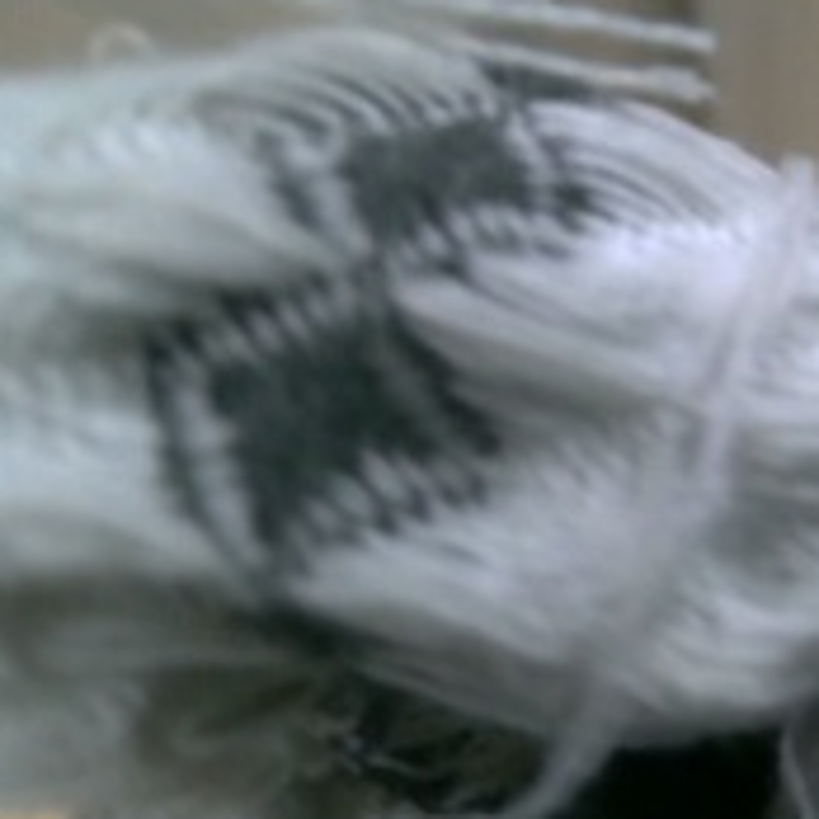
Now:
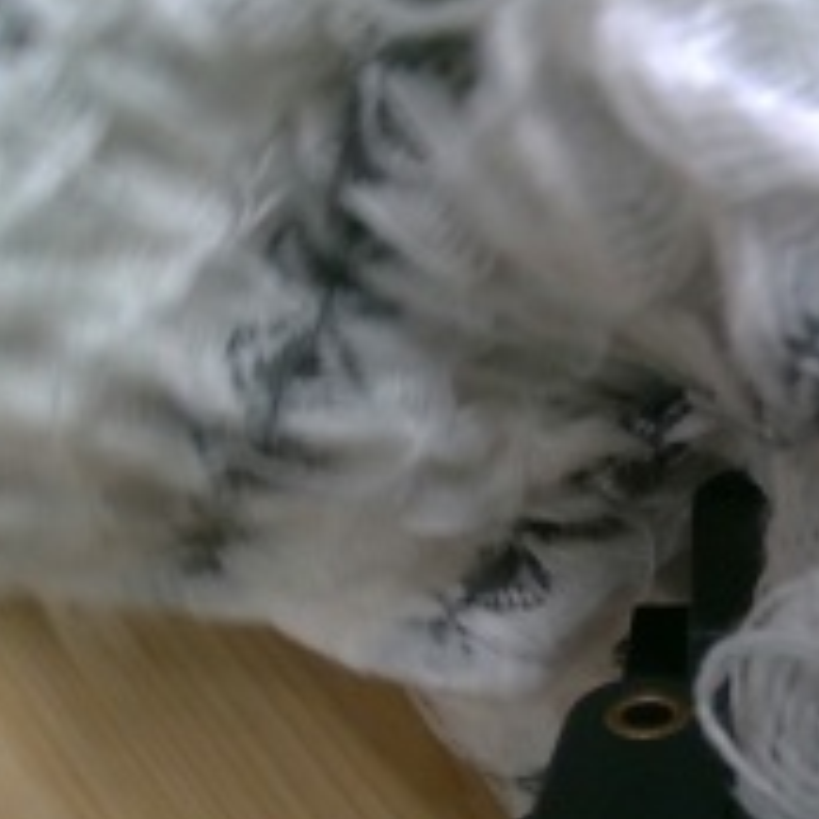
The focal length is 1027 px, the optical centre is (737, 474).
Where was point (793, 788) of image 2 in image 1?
moved
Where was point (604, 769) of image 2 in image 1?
on the gripper
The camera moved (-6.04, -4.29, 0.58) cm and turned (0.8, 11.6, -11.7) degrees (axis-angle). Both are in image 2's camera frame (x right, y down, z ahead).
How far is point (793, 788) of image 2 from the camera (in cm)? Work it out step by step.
In image 1: it moved, so can't triangulate
Estimated depth ≈ 6.5 cm
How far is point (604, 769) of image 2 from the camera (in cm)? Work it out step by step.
In image 1: it moves with the camera, so can't triangulate
Estimated depth ≈ 7.2 cm
